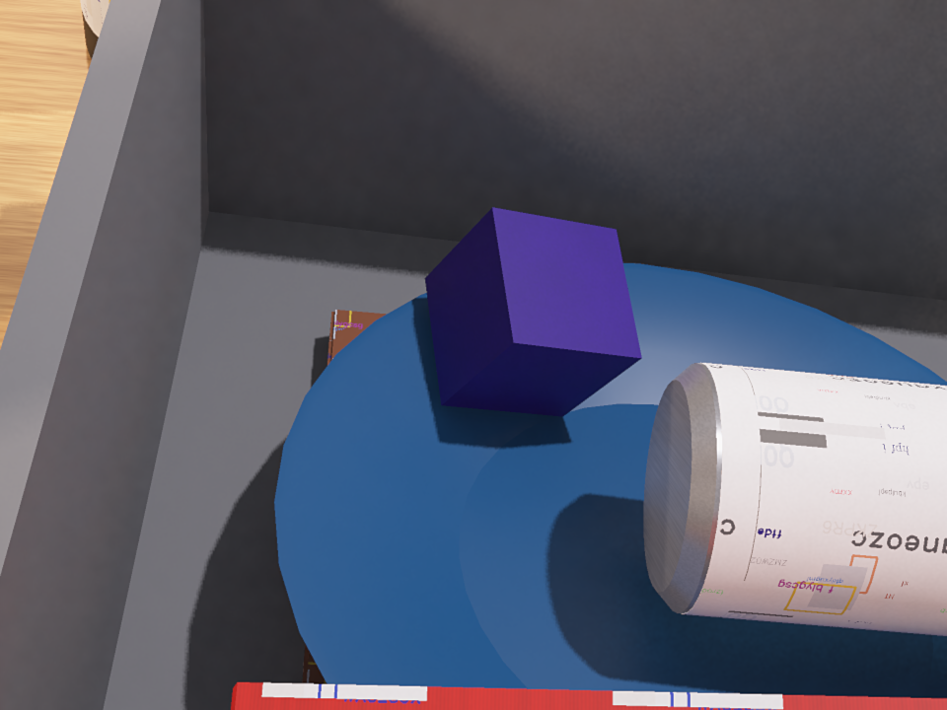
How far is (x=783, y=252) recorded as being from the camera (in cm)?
40.1

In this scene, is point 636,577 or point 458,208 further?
point 458,208

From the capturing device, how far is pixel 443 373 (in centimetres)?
32.8

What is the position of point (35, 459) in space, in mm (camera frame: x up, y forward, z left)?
(-16, 207, 68)

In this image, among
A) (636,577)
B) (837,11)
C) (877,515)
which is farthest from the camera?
(837,11)

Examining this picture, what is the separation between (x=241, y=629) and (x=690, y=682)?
10.7cm

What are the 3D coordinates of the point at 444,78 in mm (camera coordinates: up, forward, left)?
(73, 352, 8)

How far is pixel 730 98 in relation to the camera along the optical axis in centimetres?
35.4

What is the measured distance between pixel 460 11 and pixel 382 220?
0.081 metres

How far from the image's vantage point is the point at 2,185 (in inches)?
15.52

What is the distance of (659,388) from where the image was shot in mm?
357

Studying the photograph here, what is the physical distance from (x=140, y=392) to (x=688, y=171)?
0.543 feet

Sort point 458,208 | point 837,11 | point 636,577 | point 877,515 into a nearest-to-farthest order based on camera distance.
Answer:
1. point 877,515
2. point 636,577
3. point 837,11
4. point 458,208

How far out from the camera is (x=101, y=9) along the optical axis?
0.405 m

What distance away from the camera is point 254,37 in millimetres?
343

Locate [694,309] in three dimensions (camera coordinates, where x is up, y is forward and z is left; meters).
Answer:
(0.013, 0.371, -0.062)

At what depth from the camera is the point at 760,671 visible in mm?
293

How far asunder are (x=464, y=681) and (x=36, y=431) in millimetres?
106

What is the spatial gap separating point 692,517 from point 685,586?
0.016 m

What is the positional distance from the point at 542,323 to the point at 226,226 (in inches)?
5.03

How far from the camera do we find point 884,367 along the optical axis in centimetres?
36.4

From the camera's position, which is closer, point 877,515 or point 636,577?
point 877,515
